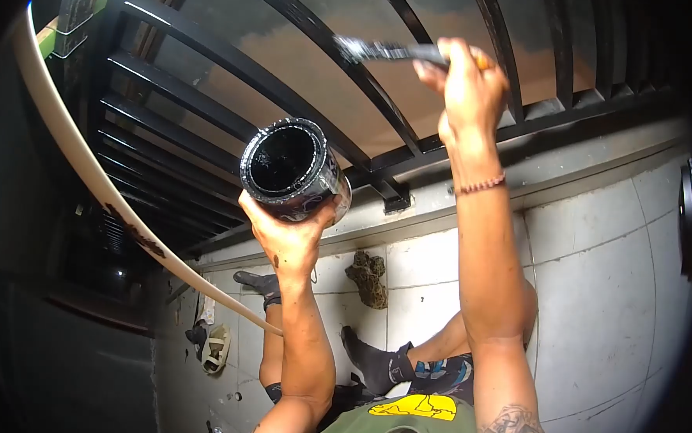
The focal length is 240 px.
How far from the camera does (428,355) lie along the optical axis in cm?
45.2

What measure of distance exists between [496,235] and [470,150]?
0.256ft

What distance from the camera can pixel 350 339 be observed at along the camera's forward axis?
613mm

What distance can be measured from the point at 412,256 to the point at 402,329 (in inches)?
7.89

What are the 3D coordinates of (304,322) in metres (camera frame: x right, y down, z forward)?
(-0.050, 0.128, 0.269)

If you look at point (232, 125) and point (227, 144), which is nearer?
point (232, 125)

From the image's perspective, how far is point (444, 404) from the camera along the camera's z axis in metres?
0.28

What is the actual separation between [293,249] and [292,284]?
0.04m

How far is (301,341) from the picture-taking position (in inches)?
10.66

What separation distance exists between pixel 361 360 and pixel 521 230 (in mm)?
519

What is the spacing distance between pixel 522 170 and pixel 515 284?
32.1 centimetres

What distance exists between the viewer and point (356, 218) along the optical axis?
623mm

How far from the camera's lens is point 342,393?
501mm

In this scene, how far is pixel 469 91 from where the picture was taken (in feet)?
0.51

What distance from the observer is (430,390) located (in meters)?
0.38

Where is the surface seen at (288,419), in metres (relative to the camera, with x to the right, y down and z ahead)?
(-0.068, 0.258, 0.216)

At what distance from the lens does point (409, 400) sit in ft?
1.11

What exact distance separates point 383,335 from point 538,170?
0.56m

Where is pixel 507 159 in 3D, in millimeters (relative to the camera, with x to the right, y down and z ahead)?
(335, -116, 404)
